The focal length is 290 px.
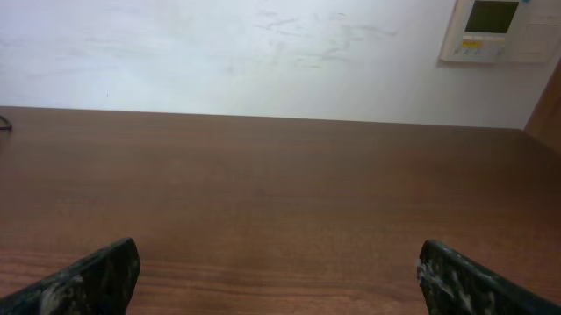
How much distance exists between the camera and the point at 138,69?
57.0 cm

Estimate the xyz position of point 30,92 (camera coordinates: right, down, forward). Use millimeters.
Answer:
(-531, -138, 592)

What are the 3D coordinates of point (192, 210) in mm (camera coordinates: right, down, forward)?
(-111, 66, 358)

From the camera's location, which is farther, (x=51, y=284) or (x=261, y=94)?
(x=261, y=94)

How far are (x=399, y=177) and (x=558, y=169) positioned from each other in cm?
30.3

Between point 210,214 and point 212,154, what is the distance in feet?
0.49

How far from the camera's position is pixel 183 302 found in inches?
9.99

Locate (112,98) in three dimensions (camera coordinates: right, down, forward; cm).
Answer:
(-35.8, -12.6, 60.0)

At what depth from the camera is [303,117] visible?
0.63 meters

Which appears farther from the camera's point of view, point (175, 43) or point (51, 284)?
point (175, 43)

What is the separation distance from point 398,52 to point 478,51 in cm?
15.5

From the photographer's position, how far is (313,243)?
321 mm

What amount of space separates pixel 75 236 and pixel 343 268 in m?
0.29

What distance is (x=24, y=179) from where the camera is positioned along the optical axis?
392 millimetres

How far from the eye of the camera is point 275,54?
1.835 ft

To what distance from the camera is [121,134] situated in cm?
52.0

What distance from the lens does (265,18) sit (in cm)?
52.6

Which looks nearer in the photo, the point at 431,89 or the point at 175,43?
the point at 175,43

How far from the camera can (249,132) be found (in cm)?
55.9

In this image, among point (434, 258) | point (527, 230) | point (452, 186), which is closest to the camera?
point (434, 258)

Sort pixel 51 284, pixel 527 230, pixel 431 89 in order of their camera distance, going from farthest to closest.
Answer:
pixel 431 89 > pixel 527 230 > pixel 51 284

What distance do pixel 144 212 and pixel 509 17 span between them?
27.26 inches

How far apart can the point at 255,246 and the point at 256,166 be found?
16.4 centimetres
